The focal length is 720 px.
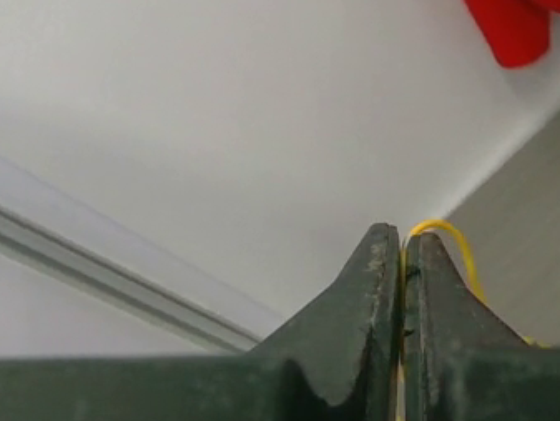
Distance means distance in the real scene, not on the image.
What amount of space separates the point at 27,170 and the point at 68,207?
0.179 feet

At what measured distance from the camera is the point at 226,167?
766 millimetres

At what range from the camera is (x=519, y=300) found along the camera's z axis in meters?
0.711

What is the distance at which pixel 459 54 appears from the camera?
744mm

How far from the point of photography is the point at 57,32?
0.656 m

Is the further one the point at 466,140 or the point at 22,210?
the point at 466,140

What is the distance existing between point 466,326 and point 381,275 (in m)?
0.024

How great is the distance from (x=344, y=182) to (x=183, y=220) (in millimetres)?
177

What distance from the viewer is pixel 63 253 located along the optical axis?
2.497 ft

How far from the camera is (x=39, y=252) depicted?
0.743 meters

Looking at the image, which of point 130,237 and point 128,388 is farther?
point 130,237

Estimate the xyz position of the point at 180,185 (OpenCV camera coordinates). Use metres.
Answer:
(-0.098, -0.027, 0.767)

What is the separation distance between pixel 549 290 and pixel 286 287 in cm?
31.7

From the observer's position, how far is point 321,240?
0.846 m

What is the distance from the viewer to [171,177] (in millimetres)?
760

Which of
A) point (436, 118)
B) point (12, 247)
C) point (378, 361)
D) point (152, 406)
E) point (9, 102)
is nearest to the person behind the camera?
point (152, 406)

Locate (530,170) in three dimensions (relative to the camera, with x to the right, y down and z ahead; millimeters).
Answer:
(283, -44, 777)

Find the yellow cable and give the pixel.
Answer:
[472, 272]
